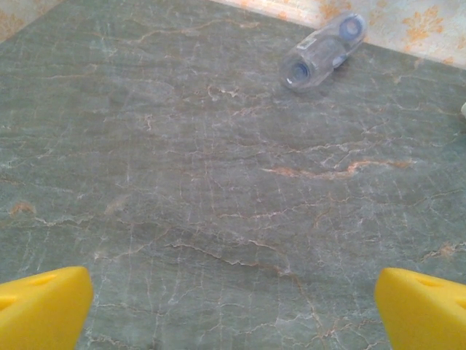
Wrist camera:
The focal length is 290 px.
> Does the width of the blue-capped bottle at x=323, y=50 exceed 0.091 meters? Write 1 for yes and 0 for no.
0
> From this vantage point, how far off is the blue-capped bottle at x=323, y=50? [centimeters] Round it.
34
